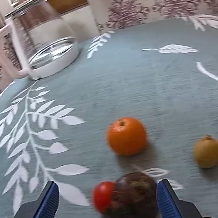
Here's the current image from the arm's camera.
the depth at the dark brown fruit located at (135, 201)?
13.6 cm.
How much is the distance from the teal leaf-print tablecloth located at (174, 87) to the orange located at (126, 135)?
11.6 cm.
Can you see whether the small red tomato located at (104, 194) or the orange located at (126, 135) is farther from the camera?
The orange.
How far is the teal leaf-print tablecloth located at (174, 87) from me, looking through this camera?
25.5 cm.
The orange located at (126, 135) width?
4.0 cm.
